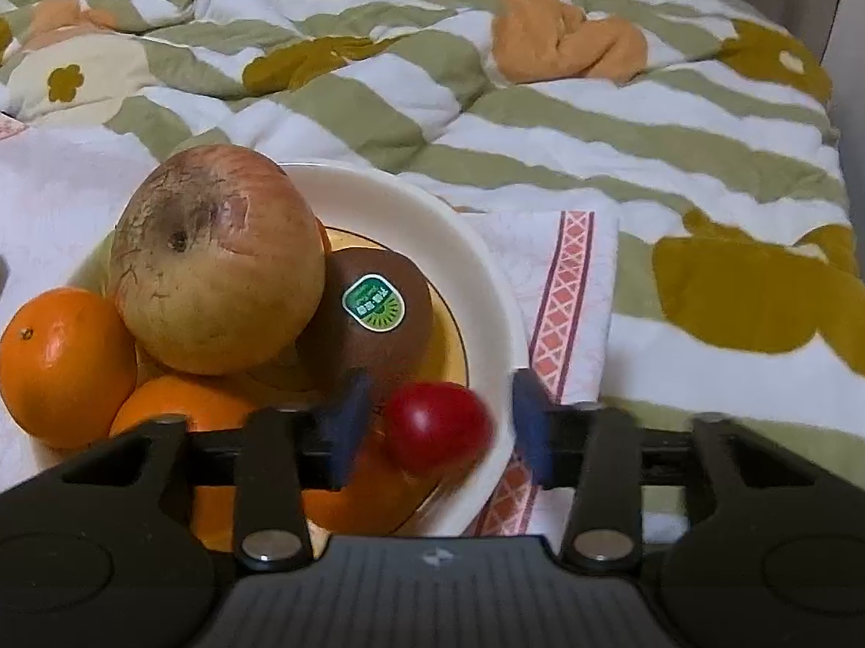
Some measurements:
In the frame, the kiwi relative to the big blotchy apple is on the right.
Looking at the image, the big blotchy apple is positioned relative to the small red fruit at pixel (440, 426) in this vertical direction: up.
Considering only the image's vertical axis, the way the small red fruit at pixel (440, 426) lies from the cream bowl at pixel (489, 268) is down.
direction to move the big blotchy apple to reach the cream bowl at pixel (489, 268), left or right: right
